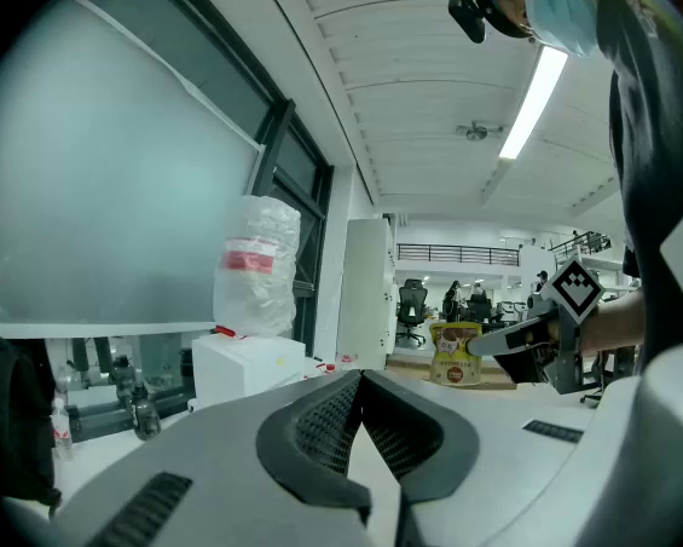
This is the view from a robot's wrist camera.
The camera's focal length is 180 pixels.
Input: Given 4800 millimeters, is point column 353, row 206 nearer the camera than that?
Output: Yep
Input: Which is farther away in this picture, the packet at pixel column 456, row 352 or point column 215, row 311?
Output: point column 215, row 311
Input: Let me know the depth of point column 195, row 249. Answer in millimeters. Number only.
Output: 897
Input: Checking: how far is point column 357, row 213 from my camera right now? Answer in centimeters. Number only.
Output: 244.2
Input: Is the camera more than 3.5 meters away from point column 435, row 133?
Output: Nope
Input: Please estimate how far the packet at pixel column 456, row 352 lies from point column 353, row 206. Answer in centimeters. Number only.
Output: 226.7
